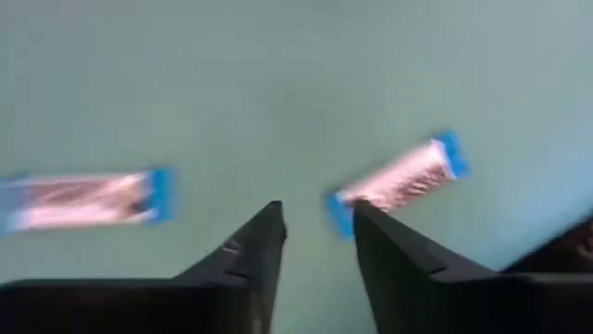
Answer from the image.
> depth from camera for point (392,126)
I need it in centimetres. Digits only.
19.7
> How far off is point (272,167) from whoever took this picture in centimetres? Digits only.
19.9
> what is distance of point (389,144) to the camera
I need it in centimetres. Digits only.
19.9
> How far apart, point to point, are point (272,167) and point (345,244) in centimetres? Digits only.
7.3
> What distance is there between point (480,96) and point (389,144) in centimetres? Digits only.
6.7
